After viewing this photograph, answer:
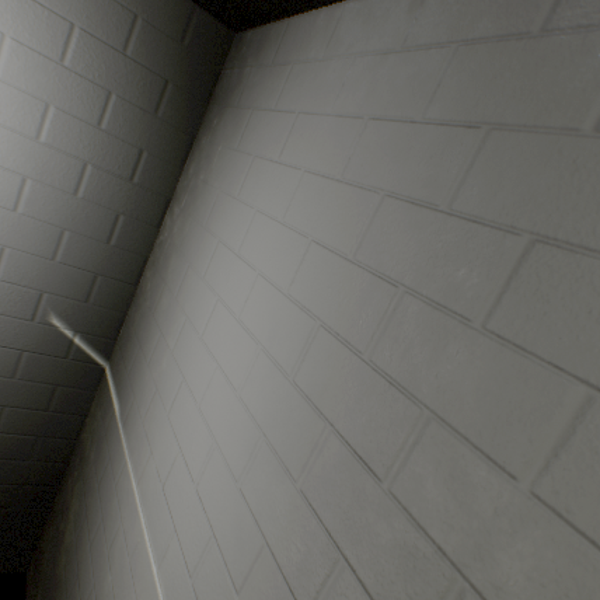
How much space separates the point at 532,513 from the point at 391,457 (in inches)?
10.4

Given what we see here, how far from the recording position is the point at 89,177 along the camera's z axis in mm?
2218

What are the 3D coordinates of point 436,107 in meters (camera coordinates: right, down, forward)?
(0.29, -0.40, 0.98)

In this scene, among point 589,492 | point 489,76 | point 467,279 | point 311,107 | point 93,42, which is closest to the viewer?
point 589,492

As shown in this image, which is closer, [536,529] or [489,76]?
[536,529]

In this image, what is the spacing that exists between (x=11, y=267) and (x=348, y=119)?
1789 millimetres

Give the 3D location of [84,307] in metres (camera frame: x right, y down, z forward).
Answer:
(-1.12, 0.05, 2.41)

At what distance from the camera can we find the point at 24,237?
2.18 m

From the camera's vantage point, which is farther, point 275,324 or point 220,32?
point 220,32

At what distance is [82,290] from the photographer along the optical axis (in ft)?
7.78

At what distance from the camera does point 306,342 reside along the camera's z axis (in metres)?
1.11

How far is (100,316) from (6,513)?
1.33 meters

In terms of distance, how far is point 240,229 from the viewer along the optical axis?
1.62 m

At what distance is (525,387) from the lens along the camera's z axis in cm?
64

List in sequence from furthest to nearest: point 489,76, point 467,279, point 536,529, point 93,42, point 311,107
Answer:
point 93,42 > point 311,107 > point 489,76 > point 467,279 > point 536,529

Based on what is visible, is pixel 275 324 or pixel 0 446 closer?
pixel 275 324

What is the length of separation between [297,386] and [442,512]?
1.59 feet

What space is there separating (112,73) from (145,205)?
1.89ft

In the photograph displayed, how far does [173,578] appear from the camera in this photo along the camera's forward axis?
1.30 metres

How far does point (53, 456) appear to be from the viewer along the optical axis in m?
2.61

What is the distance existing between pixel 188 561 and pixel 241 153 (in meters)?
1.43

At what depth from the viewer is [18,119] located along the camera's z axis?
2.03 meters

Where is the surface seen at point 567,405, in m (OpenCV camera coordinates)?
(0.37, 0.15, 0.58)
